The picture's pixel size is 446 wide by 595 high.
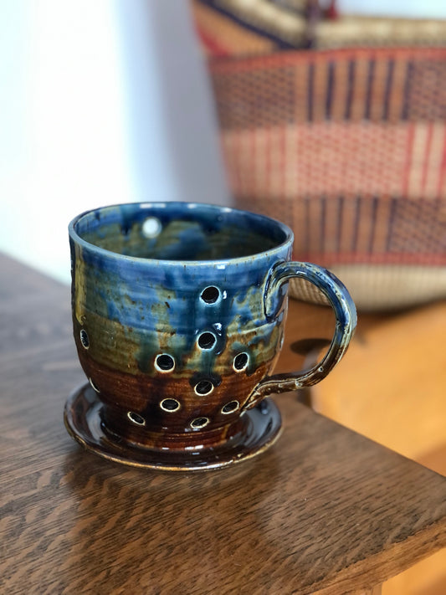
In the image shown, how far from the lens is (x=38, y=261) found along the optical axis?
1.15 metres

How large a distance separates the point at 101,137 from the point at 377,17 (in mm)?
509

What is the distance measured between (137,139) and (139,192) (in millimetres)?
92

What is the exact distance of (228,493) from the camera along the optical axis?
0.36 metres

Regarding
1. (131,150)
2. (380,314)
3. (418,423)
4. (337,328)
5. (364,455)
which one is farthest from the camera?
(131,150)

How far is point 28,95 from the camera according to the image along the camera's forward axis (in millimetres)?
1063

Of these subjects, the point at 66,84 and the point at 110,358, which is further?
the point at 66,84

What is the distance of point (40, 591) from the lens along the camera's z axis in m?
0.28

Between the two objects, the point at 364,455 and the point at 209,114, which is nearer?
the point at 364,455

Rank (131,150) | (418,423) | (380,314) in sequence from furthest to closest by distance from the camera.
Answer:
(131,150) > (380,314) > (418,423)

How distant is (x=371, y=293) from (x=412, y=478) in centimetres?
56

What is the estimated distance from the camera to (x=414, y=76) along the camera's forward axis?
0.79 meters

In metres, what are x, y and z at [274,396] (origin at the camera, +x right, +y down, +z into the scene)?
(0.04, 0.07, 0.47)

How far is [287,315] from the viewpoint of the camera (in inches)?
15.3

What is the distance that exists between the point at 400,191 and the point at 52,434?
1.98 feet

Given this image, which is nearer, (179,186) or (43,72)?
(43,72)

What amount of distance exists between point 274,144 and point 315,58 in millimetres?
117

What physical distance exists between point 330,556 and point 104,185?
0.92 m

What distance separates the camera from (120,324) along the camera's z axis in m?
0.33

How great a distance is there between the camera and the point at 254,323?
342 mm

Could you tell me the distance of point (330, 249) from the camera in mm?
903

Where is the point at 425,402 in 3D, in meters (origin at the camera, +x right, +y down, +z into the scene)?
(0.23, 0.12, 0.77)

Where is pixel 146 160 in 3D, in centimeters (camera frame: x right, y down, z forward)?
(-13, -24, 119)
